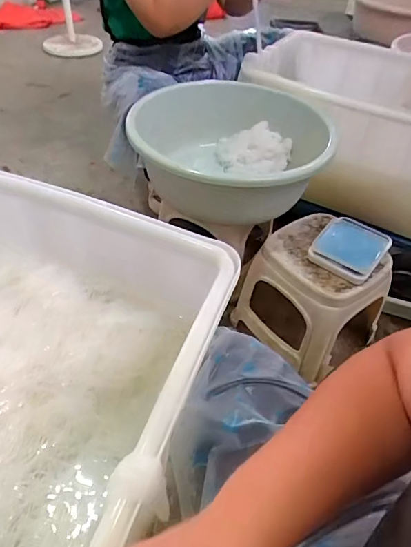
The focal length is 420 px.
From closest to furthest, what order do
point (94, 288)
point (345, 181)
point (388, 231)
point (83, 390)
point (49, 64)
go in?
point (83, 390) → point (94, 288) → point (345, 181) → point (388, 231) → point (49, 64)

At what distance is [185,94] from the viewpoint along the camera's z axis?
1044 millimetres

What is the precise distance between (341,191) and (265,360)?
760mm

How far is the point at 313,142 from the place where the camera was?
1.113 m

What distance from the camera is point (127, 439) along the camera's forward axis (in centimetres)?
57.6

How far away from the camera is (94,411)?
59.5cm

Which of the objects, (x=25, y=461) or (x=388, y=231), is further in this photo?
(x=388, y=231)

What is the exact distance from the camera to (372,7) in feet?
6.375

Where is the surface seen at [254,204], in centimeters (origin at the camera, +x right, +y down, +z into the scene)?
(10.6, -15.1, 91.6)

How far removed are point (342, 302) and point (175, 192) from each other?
42.4cm

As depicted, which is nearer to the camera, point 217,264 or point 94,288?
point 217,264

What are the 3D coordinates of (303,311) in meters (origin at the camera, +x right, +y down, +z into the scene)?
(0.207, 0.080, 0.892)

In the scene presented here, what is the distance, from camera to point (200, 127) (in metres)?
1.117

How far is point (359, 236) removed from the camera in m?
0.924

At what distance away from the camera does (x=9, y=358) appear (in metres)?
0.628

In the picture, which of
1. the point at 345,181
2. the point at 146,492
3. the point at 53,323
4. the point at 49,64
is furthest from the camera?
the point at 49,64

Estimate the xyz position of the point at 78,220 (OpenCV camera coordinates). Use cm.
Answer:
(-20.9, -8.8, 69.5)

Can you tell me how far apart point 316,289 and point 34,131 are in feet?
3.930

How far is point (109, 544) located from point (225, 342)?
26.8cm

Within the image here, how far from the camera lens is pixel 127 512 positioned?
364 mm

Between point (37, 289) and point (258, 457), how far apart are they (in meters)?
0.537

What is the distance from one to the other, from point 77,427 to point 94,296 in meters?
0.238

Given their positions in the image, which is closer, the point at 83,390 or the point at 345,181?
the point at 83,390
